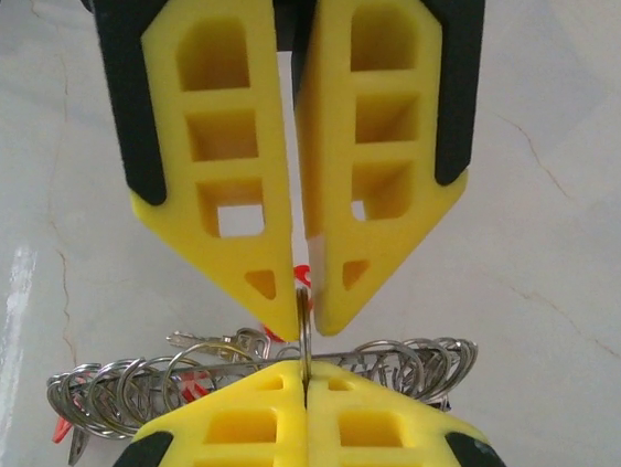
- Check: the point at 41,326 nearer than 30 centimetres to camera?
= Yes
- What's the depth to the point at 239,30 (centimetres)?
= 6.5
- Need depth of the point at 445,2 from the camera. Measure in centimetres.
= 6.7
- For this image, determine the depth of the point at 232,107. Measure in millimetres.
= 66
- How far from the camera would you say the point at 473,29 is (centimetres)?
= 6.8
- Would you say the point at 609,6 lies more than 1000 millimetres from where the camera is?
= No
